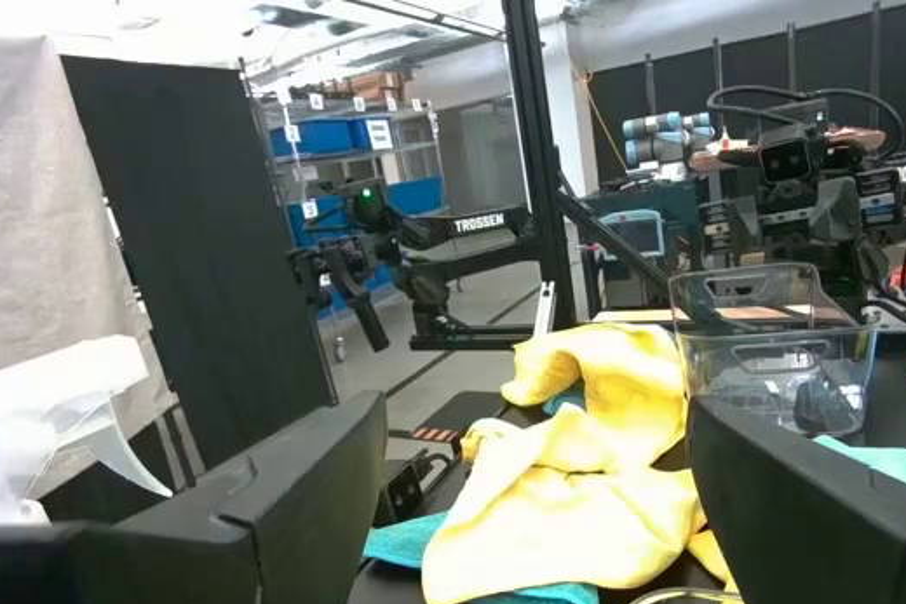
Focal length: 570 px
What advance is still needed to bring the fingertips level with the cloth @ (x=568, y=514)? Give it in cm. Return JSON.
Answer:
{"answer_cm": 23.0}
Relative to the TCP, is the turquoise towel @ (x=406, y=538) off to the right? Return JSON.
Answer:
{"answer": false}
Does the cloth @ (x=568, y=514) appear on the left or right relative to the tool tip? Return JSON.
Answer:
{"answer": "right"}
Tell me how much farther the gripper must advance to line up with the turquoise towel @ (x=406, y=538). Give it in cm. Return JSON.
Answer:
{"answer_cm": 24.7}
